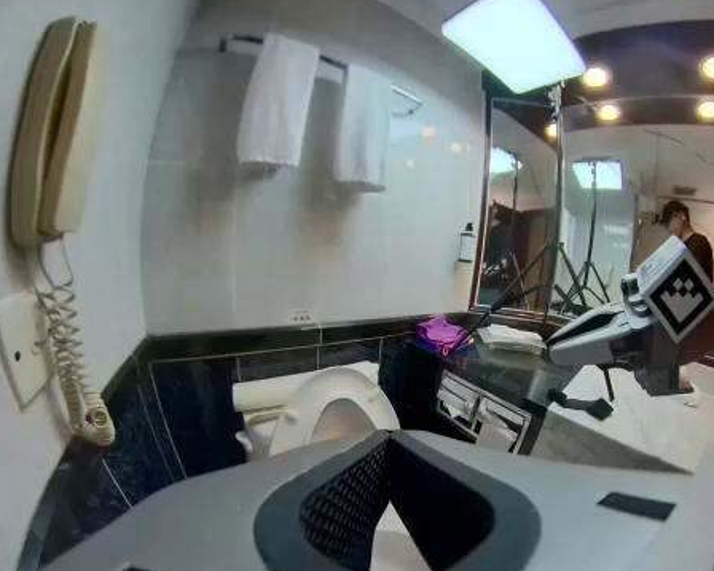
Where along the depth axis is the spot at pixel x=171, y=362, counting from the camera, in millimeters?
528
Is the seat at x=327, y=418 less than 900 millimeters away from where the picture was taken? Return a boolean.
true
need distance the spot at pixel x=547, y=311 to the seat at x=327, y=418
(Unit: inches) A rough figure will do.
40
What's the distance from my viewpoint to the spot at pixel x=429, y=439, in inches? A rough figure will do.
3
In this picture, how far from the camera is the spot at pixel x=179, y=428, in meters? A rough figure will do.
0.54
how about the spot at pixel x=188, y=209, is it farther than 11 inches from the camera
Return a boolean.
true
